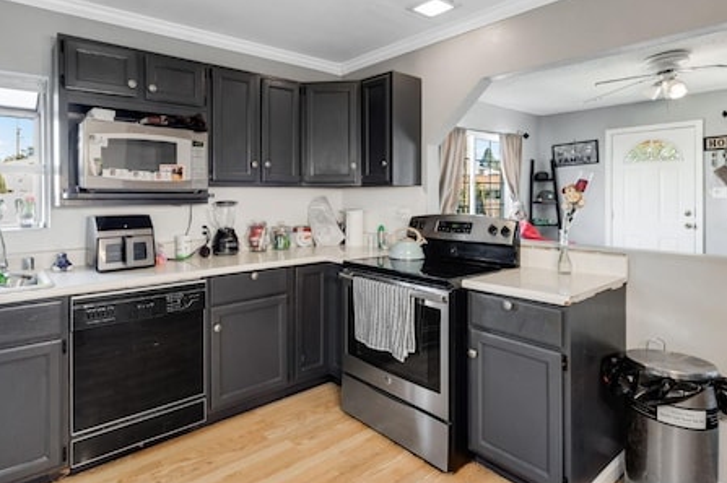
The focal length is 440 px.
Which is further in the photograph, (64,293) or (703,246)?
(703,246)

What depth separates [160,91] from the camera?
8.44ft

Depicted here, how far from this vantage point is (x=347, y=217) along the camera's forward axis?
142 inches

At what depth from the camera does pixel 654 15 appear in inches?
81.7

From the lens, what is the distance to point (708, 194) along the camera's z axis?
5240 mm

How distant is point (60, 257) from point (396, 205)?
2297 mm

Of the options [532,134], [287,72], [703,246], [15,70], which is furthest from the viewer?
[532,134]

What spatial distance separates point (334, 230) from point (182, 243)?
1.26m

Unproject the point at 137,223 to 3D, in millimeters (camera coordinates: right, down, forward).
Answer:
(-1391, -115, 2587)

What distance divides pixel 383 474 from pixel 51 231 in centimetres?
228

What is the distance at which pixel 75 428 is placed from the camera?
82.1 inches

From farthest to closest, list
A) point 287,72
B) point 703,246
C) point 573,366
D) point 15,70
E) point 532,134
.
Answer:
point 532,134
point 703,246
point 287,72
point 15,70
point 573,366

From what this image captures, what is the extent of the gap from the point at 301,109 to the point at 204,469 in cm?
243

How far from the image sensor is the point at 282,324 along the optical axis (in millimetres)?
2856

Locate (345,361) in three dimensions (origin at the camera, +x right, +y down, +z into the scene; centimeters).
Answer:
(-12, 75, 281)

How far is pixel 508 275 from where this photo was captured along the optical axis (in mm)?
2380

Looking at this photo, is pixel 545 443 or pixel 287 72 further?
pixel 287 72

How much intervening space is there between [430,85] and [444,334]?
183 cm

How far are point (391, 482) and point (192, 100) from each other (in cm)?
247

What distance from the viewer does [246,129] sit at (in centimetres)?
304

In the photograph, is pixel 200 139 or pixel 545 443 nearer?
pixel 545 443

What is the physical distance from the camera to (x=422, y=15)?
274cm

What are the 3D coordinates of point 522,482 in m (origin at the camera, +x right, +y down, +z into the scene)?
(0.73, 1.11, 2.18)
